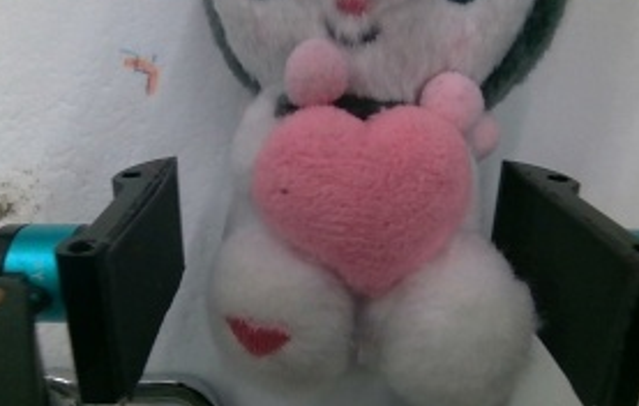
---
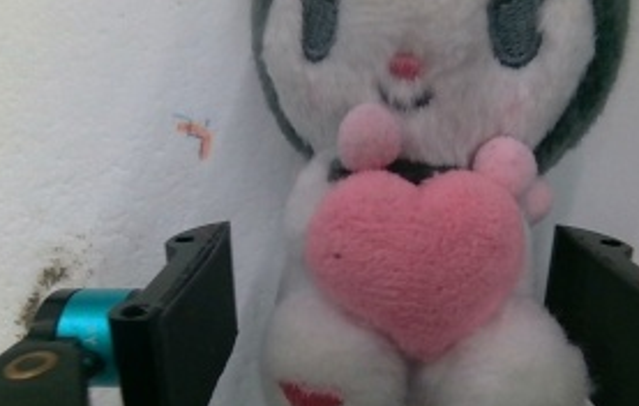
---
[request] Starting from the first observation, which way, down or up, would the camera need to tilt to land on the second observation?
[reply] up
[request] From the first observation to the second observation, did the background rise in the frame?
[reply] no
